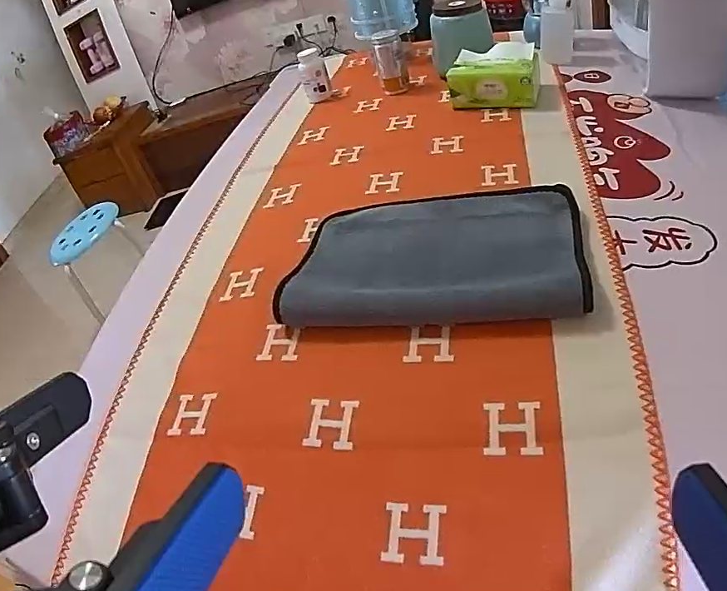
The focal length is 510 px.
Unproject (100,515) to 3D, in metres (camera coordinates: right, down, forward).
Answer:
(-0.262, 0.201, 0.409)

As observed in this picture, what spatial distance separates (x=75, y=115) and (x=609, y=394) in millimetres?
2887

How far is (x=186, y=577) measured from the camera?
0.293 feet

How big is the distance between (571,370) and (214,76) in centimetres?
266.8

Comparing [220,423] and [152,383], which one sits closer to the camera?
[220,423]

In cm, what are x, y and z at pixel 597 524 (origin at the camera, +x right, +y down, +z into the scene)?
(15.2, 15.4, 28.9)

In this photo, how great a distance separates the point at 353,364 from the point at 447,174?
30.2 centimetres

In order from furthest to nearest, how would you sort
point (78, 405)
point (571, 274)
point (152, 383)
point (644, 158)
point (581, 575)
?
point (644, 158), point (152, 383), point (571, 274), point (581, 575), point (78, 405)

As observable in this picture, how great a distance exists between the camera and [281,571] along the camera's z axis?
0.332 meters

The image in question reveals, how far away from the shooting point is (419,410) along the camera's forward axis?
0.397 m

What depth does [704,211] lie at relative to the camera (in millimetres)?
465

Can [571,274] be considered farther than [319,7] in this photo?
No

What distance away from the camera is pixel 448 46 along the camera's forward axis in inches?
31.38

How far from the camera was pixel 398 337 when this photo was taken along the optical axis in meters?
0.459

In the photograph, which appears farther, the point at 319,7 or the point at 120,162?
the point at 120,162

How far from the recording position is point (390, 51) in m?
0.810

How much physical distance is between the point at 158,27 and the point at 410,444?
276.2 cm

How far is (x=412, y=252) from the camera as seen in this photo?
519mm

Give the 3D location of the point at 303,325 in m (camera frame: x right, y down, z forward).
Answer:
(-0.059, 0.029, 0.490)

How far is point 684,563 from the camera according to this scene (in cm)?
24.7

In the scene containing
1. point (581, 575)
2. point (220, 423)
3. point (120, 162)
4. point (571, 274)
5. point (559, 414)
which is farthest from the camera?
point (120, 162)

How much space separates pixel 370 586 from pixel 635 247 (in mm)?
396

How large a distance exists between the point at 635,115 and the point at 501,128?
0.204m
